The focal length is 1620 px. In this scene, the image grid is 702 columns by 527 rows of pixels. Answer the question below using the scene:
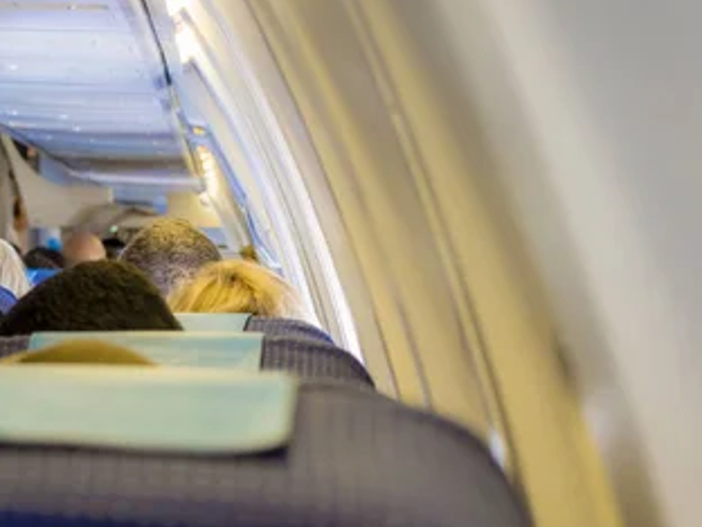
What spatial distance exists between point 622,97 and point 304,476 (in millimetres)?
757

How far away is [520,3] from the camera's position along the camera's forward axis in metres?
1.86

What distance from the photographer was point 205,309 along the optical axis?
421 cm

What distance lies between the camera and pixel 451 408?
11.4ft

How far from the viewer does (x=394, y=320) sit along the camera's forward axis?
435 centimetres

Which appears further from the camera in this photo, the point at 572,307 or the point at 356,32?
the point at 356,32

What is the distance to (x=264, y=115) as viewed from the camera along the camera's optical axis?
6.19 m

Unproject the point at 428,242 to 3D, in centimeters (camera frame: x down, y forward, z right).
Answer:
(-4, 300, 14)

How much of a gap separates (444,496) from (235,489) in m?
0.14

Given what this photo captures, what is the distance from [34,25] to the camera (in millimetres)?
7817

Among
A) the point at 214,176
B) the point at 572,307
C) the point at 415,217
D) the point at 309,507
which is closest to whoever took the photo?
the point at 309,507

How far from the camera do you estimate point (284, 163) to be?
654 cm

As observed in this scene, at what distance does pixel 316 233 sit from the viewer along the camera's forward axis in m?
6.78

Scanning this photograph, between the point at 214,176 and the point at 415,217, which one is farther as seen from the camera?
the point at 214,176

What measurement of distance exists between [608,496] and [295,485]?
105cm

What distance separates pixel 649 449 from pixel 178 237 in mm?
3997

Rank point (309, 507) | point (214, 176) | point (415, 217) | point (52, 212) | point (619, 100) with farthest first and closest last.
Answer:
1. point (52, 212)
2. point (214, 176)
3. point (415, 217)
4. point (619, 100)
5. point (309, 507)

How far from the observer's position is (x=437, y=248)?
2.87m

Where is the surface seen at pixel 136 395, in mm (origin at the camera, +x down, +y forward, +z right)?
(96, 1177, -157)

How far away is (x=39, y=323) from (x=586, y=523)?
1.00 m

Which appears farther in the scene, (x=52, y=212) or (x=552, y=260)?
(x=52, y=212)

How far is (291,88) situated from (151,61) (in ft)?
15.8

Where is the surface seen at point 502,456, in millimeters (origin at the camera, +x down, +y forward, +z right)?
(317, 2676, 250)
